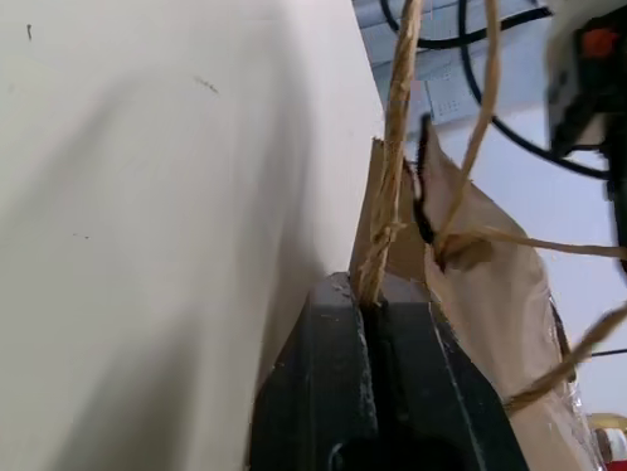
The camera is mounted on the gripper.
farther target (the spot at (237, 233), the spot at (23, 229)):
The spot at (237, 233).
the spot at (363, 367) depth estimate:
6cm.
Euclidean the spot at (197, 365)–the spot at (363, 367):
5cm.
